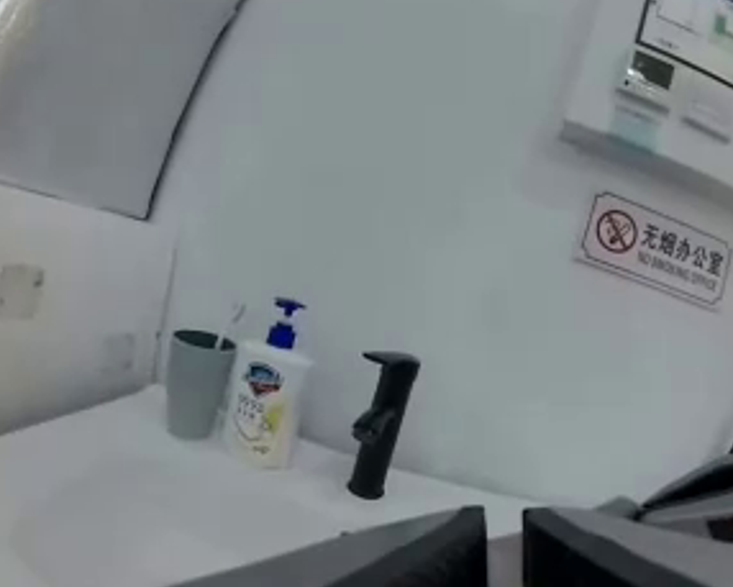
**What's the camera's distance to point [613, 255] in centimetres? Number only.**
48.5

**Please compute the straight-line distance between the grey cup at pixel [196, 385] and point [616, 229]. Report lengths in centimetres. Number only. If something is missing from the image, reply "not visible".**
60.7

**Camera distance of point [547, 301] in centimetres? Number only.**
50.8

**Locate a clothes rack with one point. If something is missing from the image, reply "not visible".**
not visible

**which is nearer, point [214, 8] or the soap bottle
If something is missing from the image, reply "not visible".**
soap bottle

